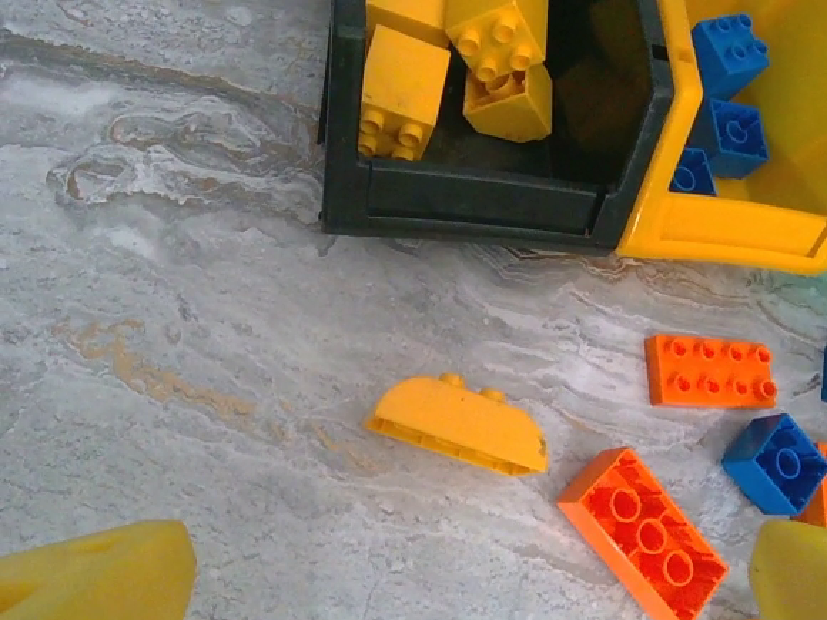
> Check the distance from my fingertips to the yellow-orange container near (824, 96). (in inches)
11.3 in
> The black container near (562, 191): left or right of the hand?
Right
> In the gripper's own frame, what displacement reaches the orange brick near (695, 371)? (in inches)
Right by 4.0 in, then down by 1.9 in, then forward by 6.1 in
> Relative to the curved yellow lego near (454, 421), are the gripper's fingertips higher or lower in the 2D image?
Lower
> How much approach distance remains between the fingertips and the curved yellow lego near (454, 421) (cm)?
9.2 cm
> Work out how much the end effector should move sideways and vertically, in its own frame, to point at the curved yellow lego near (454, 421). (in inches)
Left by 0.2 in, then down by 1.4 in
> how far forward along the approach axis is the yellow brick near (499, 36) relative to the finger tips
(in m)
0.185 m
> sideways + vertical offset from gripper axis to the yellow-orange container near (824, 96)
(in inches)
Right by 6.7 in, then up by 2.5 in
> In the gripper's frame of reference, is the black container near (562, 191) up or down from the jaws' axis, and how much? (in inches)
Up by 1.2 in
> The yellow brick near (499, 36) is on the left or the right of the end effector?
Right
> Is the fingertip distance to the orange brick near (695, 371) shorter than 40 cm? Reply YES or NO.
YES
